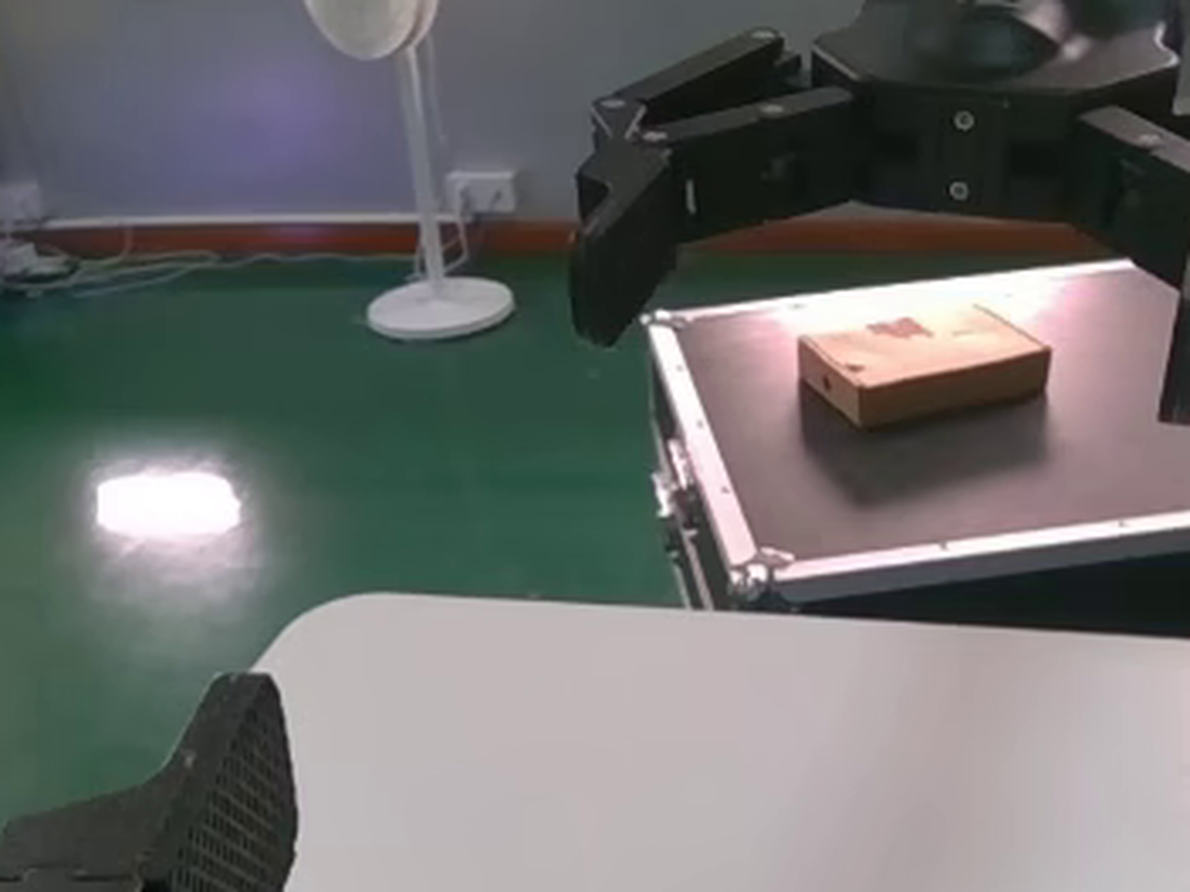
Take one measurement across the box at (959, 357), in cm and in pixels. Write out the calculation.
True size: about 26.1 cm
Edge pixels: (811, 387), (1040, 341)
Apparent size = sqrt((1040 - 811)^2 + (387 - 341)^2) = 234 px
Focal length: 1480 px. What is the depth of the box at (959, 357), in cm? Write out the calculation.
Depth = focal length * true size / apparent size = 1480 * 26.1 / 234 = 165.1 cm
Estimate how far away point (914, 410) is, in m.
1.596
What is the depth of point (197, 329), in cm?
299.9
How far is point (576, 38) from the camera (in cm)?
308.4
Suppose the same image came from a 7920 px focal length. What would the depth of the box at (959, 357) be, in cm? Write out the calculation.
Depth = focal length * true size / apparent size = 7920 * 26.1 / 234 = 883.4 cm
